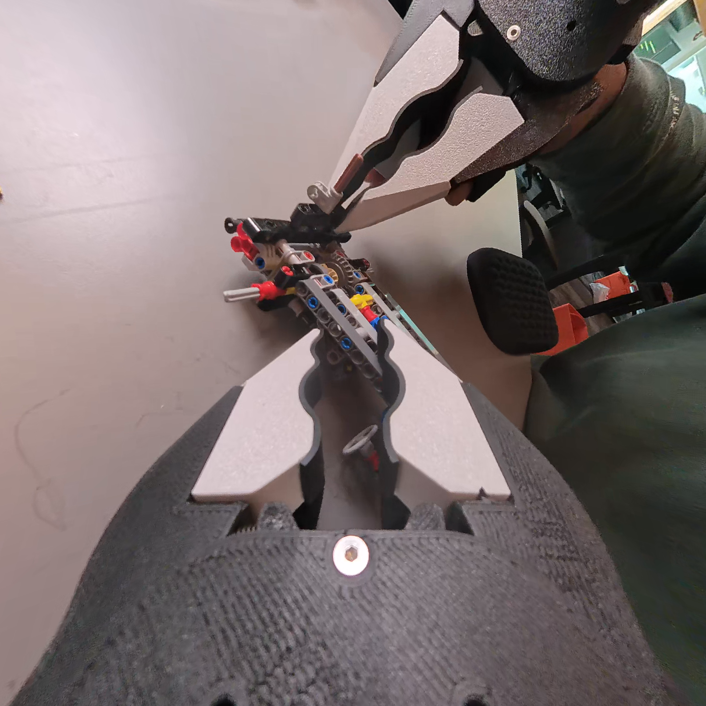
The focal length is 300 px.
Operator: How far is the spot at (78, 292) to the spot at (660, 148)?
A) 687 mm
B) 387 mm
Robot: B)
Operator: How far is the spot at (619, 228) to the spot at (676, 142)?
A) 119 mm
B) 77 mm
C) 183 mm
D) 283 mm
Robot: B)
Operator: How far is the spot at (175, 412) to the spot at (102, 260)?
A) 149 mm
B) 105 mm
C) 74 mm
Robot: C)
Operator: If I'm looking through this camera, how far away is the spot at (102, 260)?
A) 410 mm
B) 279 mm
C) 130 mm
D) 191 mm
Robot: C)
Operator: In terms of depth, which comes first from the camera: the spot at (116, 432) or the spot at (660, 148)?
A) the spot at (116, 432)
B) the spot at (660, 148)
Robot: A)
Operator: The spot at (619, 228) nearer to the lens than the spot at (676, 142)?
A) Yes
B) No
Robot: B)
Operator: From where this photo was taken, how far away is the spot at (78, 292)?
A) 303 mm
B) 192 mm
C) 122 mm
D) 77 mm
Robot: C)
Operator: Tell me how far into the scene the spot at (175, 412) sits, measured from the camera.
A) 131 mm
B) 211 mm
Robot: A)
